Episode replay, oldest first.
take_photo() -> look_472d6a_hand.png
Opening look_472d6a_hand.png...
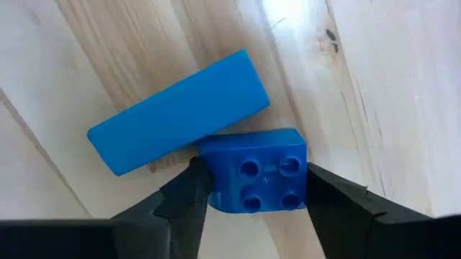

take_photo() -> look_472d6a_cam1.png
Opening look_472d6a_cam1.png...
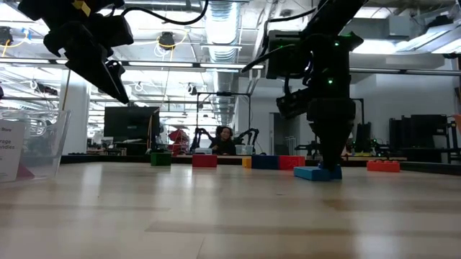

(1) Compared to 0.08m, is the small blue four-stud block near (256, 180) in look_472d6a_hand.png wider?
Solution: Nope.
